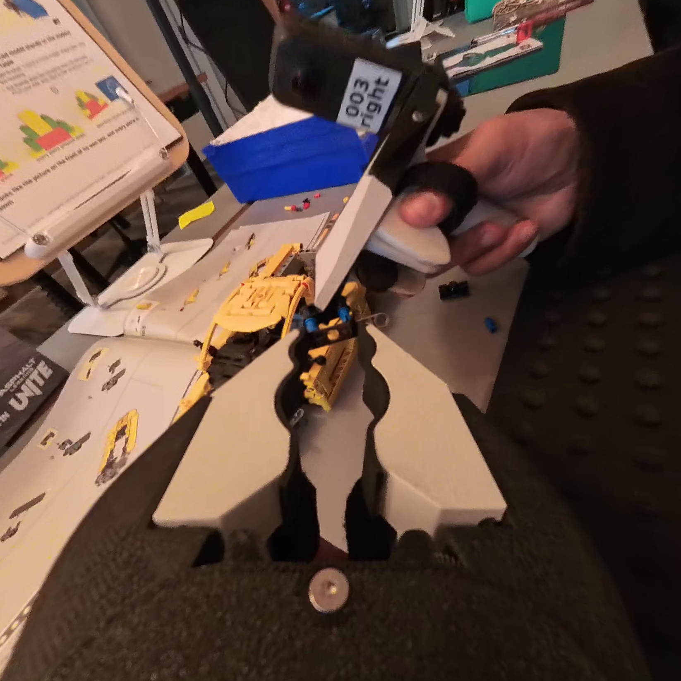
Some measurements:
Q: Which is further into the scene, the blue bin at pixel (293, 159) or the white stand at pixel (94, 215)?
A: The blue bin
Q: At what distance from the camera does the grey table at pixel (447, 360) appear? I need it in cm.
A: Around 25 centimeters
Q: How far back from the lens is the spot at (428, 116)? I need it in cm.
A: Around 16 centimeters
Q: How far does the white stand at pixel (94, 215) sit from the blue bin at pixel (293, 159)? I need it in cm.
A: Around 29 centimeters
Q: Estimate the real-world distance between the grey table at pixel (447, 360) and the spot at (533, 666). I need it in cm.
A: Around 22 centimeters
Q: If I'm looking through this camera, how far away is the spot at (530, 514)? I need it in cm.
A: Around 6 centimeters
